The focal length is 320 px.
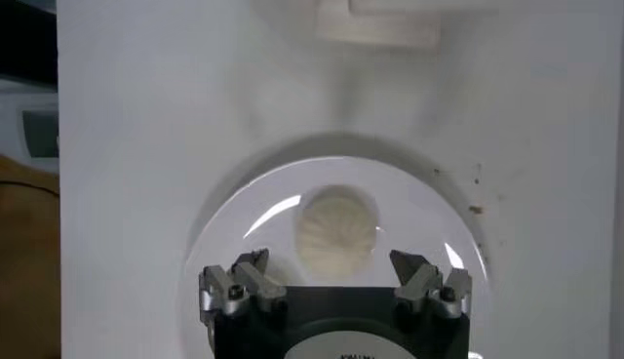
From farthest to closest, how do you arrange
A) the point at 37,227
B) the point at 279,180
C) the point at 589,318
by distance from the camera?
the point at 37,227
the point at 589,318
the point at 279,180

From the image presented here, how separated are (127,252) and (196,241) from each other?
0.089 metres

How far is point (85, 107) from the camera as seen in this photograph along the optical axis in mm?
339

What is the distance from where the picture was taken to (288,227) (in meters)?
0.333

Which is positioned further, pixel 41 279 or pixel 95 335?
pixel 41 279

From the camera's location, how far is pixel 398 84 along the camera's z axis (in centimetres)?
34.0

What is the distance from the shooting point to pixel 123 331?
34.1cm

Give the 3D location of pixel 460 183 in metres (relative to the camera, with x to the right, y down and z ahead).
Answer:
(0.154, 0.001, 0.342)

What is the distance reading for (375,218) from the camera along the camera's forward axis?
333mm

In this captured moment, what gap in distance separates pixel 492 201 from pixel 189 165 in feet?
1.061

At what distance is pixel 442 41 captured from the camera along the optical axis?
13.35 inches

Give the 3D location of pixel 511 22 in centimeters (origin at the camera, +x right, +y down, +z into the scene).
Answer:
(20.7, -16.9, 33.9)

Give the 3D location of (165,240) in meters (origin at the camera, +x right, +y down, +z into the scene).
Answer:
(-0.159, 0.060, 0.341)

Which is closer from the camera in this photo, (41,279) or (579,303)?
(579,303)

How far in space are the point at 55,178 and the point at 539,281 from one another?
1.292 metres

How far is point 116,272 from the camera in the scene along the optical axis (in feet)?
1.116

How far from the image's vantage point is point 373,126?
0.340 metres

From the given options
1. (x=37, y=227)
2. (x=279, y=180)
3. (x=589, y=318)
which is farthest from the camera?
(x=37, y=227)

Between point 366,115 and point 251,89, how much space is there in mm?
124

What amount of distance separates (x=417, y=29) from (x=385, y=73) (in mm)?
57

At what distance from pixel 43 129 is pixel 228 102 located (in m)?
0.842

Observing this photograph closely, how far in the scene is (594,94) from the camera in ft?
1.116

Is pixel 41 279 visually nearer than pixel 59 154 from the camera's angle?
No
